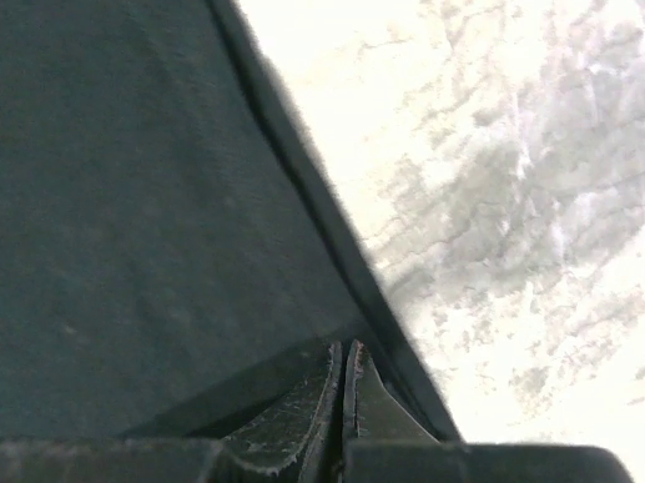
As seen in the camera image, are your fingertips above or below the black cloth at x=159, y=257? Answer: Below.
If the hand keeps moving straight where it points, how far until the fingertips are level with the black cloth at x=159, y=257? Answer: About 3.0 cm.
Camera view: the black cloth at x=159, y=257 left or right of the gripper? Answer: Left.
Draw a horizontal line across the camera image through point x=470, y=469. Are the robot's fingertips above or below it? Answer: Above.
